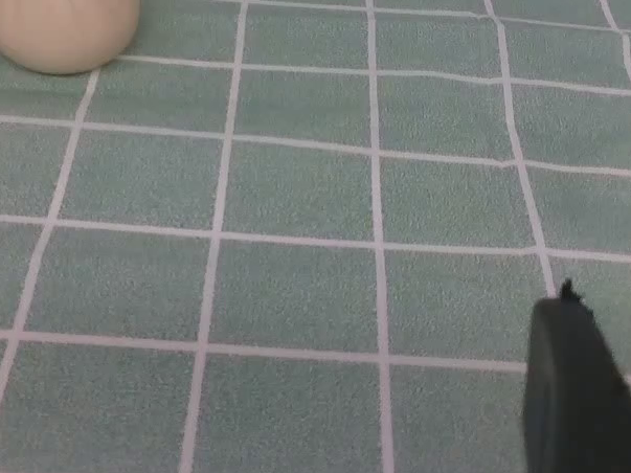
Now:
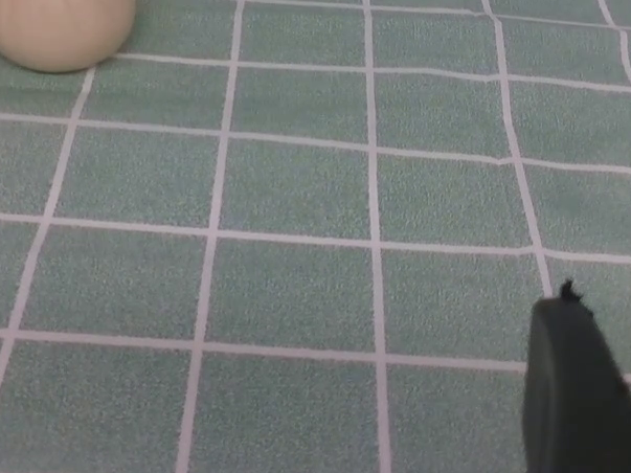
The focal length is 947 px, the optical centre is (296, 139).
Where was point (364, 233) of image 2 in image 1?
[367, 235]
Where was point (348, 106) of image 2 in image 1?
[352, 109]
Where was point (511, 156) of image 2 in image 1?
[513, 158]
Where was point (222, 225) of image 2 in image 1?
[225, 227]
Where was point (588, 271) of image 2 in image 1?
[592, 271]
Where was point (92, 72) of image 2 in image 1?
[96, 74]
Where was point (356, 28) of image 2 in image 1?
[359, 31]
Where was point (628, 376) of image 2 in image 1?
[629, 376]
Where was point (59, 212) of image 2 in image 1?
[63, 214]
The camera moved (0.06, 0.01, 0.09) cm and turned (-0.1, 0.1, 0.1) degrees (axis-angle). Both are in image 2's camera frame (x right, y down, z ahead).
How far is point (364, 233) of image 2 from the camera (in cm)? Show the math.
Match in image 1: (367, 235)
Lens distortion: small
Corrected for the turn = (367, 235) rotated by (0.1, -0.1, -0.1) degrees = (365, 233)
Disparity in x = 365 - 364 = 1 px, too small to triangulate
Depth by eye ~ 26.8 cm
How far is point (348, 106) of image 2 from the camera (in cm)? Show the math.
Match in image 1: (352, 109)
Lens distortion: small
Corrected for the turn = (352, 109) rotated by (0.1, -0.1, -0.1) degrees = (350, 107)
Disparity in x = 350 - 348 = 2 px, too small to triangulate
Depth by eye ~ 31.0 cm
